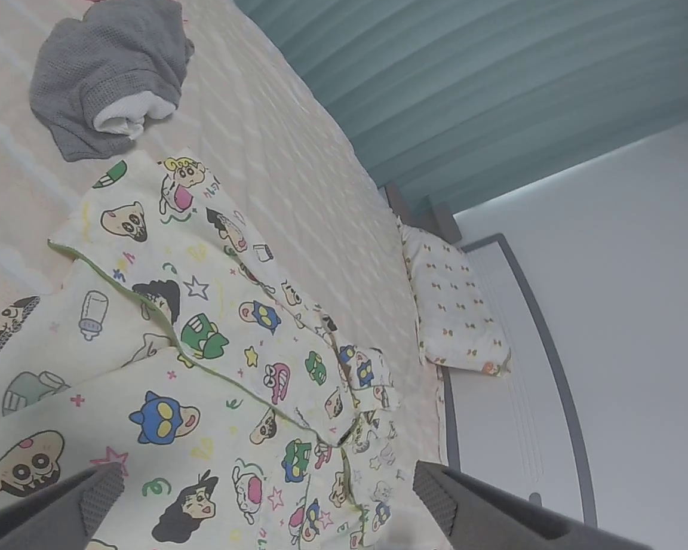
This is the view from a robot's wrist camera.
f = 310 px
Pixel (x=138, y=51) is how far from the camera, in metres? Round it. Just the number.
0.22
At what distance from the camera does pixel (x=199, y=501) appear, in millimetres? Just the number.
183
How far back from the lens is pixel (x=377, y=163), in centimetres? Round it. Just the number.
170
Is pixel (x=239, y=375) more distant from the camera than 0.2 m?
yes
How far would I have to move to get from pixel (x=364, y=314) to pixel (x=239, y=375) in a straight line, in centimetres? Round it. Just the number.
42
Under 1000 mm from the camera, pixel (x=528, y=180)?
no
